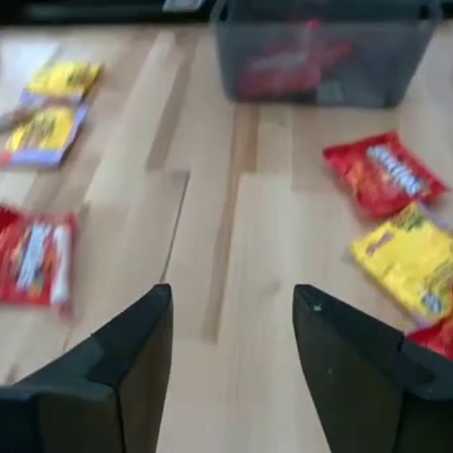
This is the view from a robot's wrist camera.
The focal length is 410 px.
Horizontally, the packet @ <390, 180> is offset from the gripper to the right.
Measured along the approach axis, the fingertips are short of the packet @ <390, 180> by 219 millimetres.
